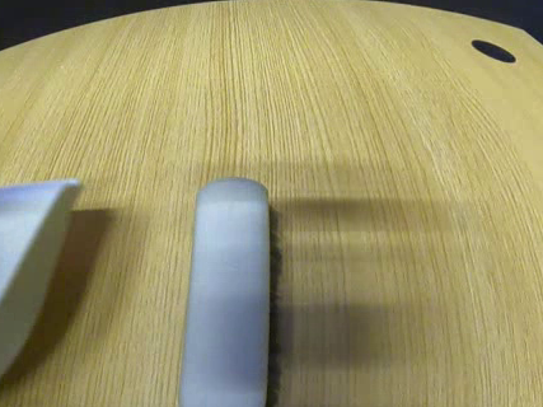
Which is the closer of the two, the spot at pixel 309,223 or the white small broom at pixel 224,314? Answer: The white small broom at pixel 224,314
From where this photo was taken, how far away is the spot at pixel 274,251? Answer: About 0.217 meters
Measure the straight-line distance from the spot at pixel 392,294 to the white small broom at pixel 224,314. Answer: About 0.095 meters
